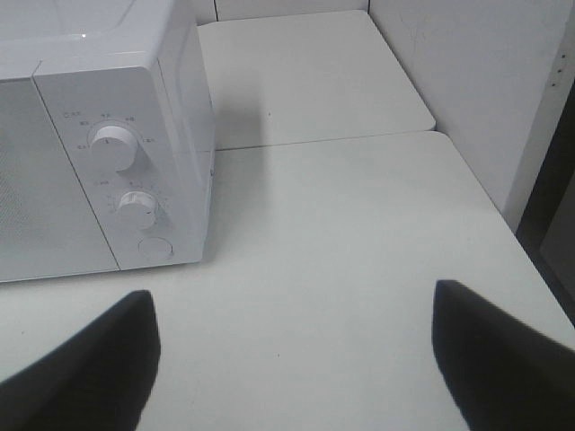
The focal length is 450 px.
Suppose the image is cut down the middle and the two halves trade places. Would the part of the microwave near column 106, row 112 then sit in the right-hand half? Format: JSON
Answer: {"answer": "yes"}
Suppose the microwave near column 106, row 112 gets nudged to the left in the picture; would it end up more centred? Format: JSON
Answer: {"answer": "no"}
